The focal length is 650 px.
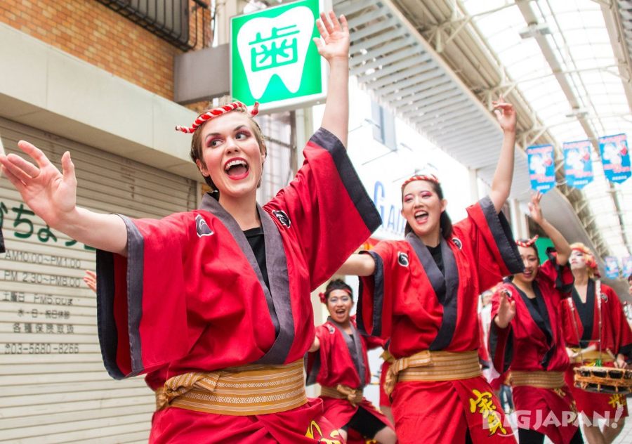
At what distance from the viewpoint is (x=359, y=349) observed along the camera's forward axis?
6172mm

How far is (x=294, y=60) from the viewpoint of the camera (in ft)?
22.6

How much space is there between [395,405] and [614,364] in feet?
11.8

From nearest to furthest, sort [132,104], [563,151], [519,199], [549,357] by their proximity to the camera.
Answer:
[549,357] → [132,104] → [563,151] → [519,199]

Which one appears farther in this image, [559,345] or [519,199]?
[519,199]

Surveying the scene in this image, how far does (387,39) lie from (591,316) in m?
5.73

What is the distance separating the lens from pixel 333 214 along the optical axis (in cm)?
250

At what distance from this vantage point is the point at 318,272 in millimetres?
2453

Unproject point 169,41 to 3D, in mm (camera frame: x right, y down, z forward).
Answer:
(-1741, -2141, 7742)

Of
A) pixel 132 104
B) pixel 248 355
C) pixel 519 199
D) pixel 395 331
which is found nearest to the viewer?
pixel 248 355

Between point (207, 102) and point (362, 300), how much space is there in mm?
5242

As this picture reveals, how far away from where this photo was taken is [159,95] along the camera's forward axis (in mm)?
7344

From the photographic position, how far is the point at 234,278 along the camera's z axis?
2.06 m

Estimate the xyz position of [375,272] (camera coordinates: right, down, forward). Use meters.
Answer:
(0.32, 0.27, 3.51)

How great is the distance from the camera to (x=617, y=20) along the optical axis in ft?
35.5

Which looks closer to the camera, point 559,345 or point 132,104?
point 559,345

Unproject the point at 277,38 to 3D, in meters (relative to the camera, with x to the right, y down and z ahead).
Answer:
(-0.42, -1.99, 7.07)

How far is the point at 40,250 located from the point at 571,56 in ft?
41.5

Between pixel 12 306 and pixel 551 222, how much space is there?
24389 millimetres

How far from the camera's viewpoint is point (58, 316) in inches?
238

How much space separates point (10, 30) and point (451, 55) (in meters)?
9.56

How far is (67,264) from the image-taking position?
20.4 ft

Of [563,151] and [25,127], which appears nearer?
[25,127]
